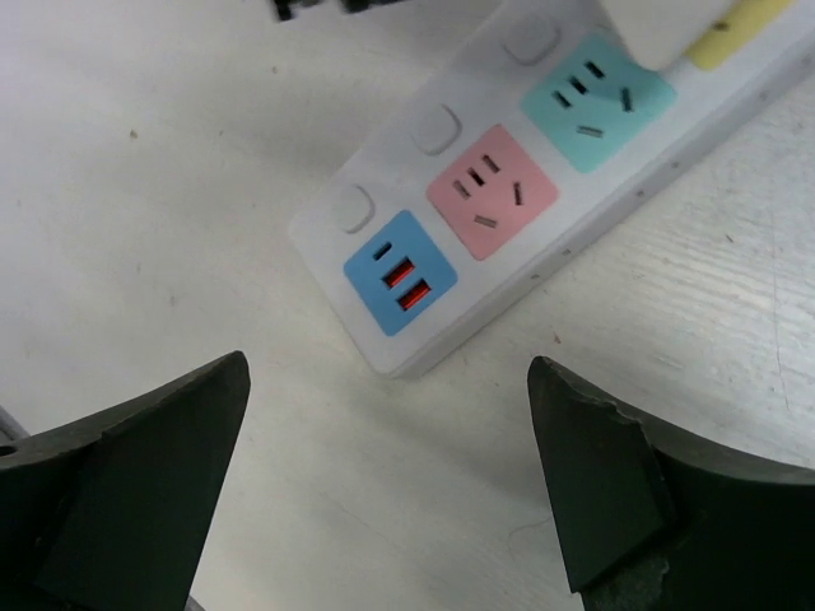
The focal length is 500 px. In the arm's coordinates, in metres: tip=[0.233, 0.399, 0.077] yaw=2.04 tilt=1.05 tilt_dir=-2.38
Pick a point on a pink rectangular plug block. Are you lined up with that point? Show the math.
Pink rectangular plug block: pixel (493, 191)
Where the gripper would land if lowered vertically: (449, 367)
Error right in the picture ≈ 0.025 m
Error up in the picture ≈ 0.059 m
Picture right, in the arm's axes = (cos(yaw), sin(yaw)) = (cos(2.04), sin(2.04)) = (-0.452, 0.892)
Picture up, in the arm's axes = (-sin(yaw), cos(yaw)) = (-0.892, -0.452)
Move = error right × picture right + error up × picture up = 0.025 × (-0.452, 0.892) + 0.059 × (-0.892, -0.452) = (-0.064, -0.004) m
Goal = tip + move = (0.233, 0.399) + (-0.064, -0.004) = (0.169, 0.395) m
Distance to move = √((-0.064)² + (-0.004)²) = 0.064 m
Lined up (within 0.02 m)? 0.064 ≥ 0.02, so no
